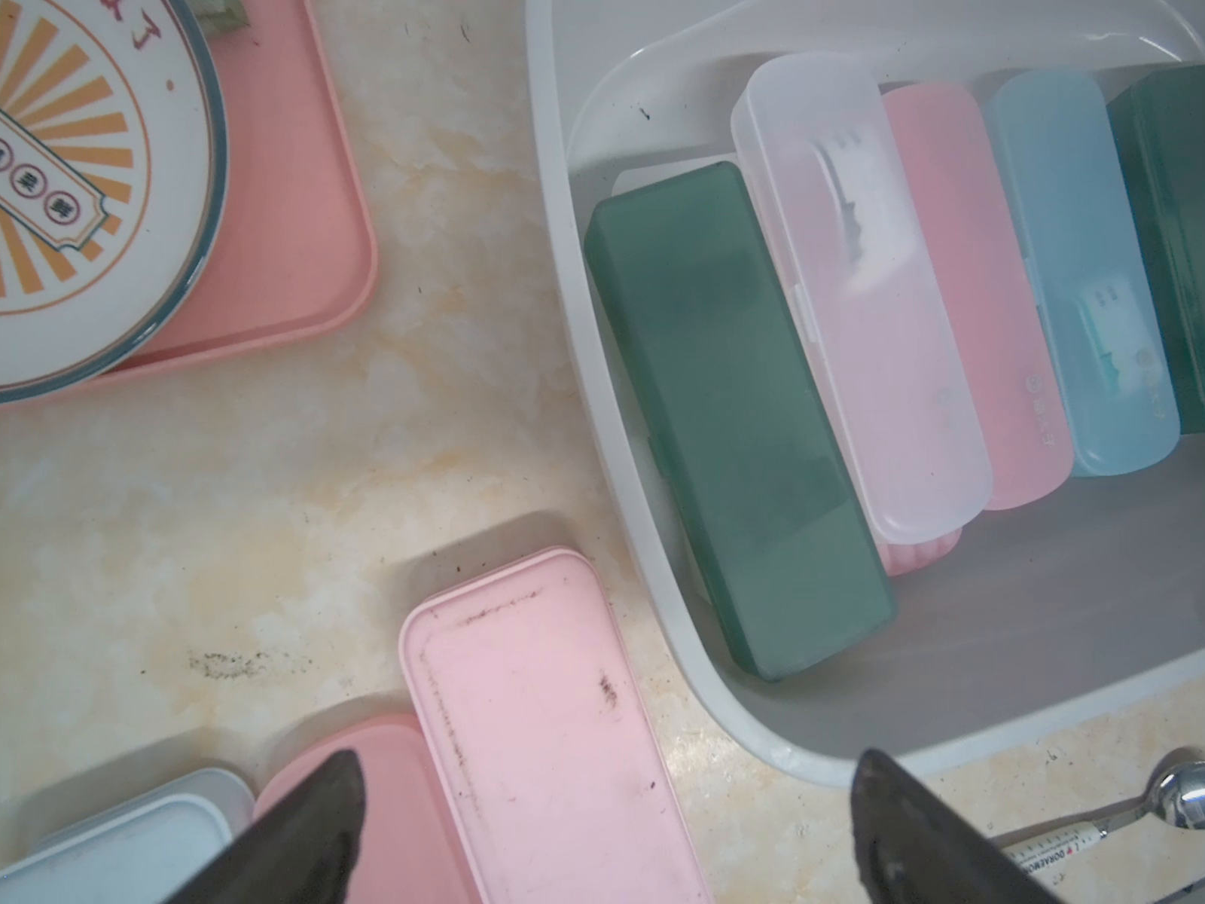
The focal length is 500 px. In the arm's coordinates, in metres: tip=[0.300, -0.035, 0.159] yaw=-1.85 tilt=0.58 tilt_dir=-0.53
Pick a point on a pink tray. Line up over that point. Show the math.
Pink tray: at (286, 280)
Where the gripper would land: (543, 630)
Offset right in the picture ≈ -0.117 m
Offset up in the picture ≈ 0.146 m
Picture right, in the arm's axes = (cos(yaw), sin(yaw)) = (cos(-1.85), sin(-1.85)) = (-0.276, -0.961)
Picture up, in the arm's axes = (-sin(yaw), cos(yaw)) = (0.961, -0.276)
Move = offset right × picture right + offset up × picture up = -0.117 × (-0.276, -0.961) + 0.146 × (0.961, -0.276) = (0.173, 0.072) m
New position = tip + move = (0.300, -0.035) + (0.173, 0.072) = (0.473, 0.037) m
Length of the move = √(0.173² + 0.072²) = 0.187 m
Lined up to begin with (within 0.02 m)? 0.187 ≥ 0.02, so no
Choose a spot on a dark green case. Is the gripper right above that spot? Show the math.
Dark green case: at (743, 444)
Where the gripper would land: (543, 630)
Offset right in the picture ≈ 0.079 m
Offset up in the picture ≈ 0.073 m
Picture right, in the arm's axes = (cos(yaw), sin(yaw)) = (cos(-1.85), sin(-1.85)) = (-0.276, -0.961)
Picture up, in the arm's axes = (-sin(yaw), cos(yaw)) = (0.961, -0.276)
Move = offset right × picture right + offset up × picture up = 0.079 × (-0.276, -0.961) + 0.073 × (0.961, -0.276) = (0.048, -0.096) m
New position = tip + move = (0.300, -0.035) + (0.048, -0.096) = (0.348, -0.131) m
Length of the move = √(0.048² + (-0.096)²) = 0.107 m
Lined up (within 0.02 m)? 0.107 ≥ 0.02, so no
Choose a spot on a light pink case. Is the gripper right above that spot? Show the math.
Light pink case: at (934, 114)
Where the gripper would land: (543, 630)
Offset right in the picture ≈ 0.195 m
Offset up in the picture ≈ 0.236 m
Picture right, in the arm's axes = (cos(yaw), sin(yaw)) = (cos(-1.85), sin(-1.85)) = (-0.276, -0.961)
Picture up, in the arm's axes = (-sin(yaw), cos(yaw)) = (0.961, -0.276)
Move = offset right × picture right + offset up × picture up = 0.195 × (-0.276, -0.961) + 0.236 × (0.961, -0.276) = (0.173, -0.253) m
New position = tip + move = (0.300, -0.035) + (0.173, -0.253) = (0.473, -0.288) m
Length of the move = √(0.173² + (-0.253)²) = 0.306 m
Lined up (within 0.02 m)? 0.306 ≥ 0.02, so no
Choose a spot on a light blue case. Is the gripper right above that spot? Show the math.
Light blue case: at (1050, 129)
Where the gripper would land: (543, 630)
Offset right in the picture ≈ 0.261 m
Offset up in the picture ≈ 0.234 m
Picture right, in the arm's axes = (cos(yaw), sin(yaw)) = (cos(-1.85), sin(-1.85)) = (-0.276, -0.961)
Picture up, in the arm's axes = (-sin(yaw), cos(yaw)) = (0.961, -0.276)
Move = offset right × picture right + offset up × picture up = 0.261 × (-0.276, -0.961) + 0.234 × (0.961, -0.276) = (0.153, -0.315) m
New position = tip + move = (0.300, -0.035) + (0.153, -0.315) = (0.453, -0.350) m
Length of the move = √(0.153² + (-0.315)²) = 0.350 m
Lined up (within 0.02 m)? 0.350 ≥ 0.02, so no
